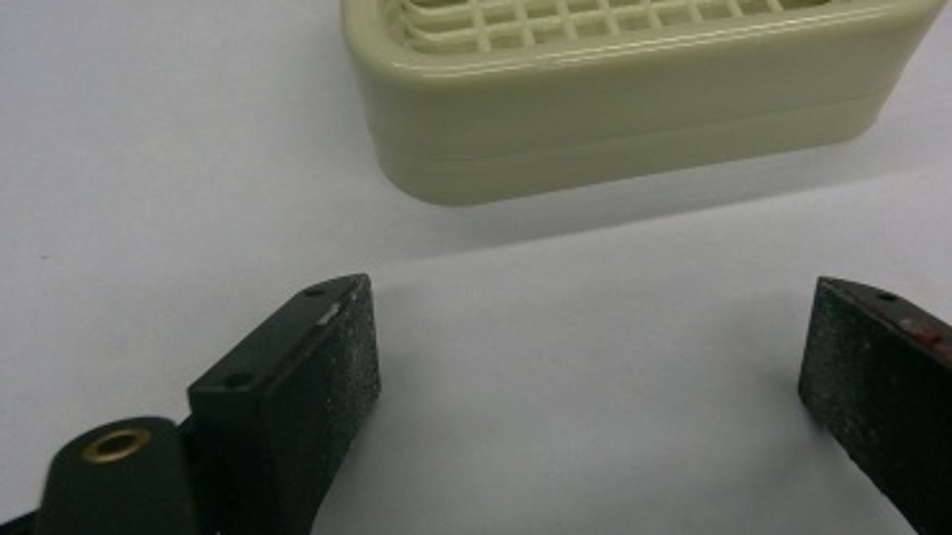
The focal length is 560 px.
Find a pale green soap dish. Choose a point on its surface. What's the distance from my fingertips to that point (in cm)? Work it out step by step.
Where the fingertips would meet: at (585, 308), depth ≈ 11.2 cm
Pale green soap dish: at (633, 83), depth ≈ 10.3 cm
Forward = object depth − fingertip depth = 10.3 − 11.2 = -0.9 cm
Right of the fingertips ≈ 0.8 cm
Down from the fingertips ≈ -4.2 cm
Total distance = √(forward² + right² + down²) = √((-0.9)² + 0.8² + (-4.2)²) = 4.4 cm
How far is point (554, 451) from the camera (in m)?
0.096
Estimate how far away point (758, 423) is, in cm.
9.8
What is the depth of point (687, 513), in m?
0.091
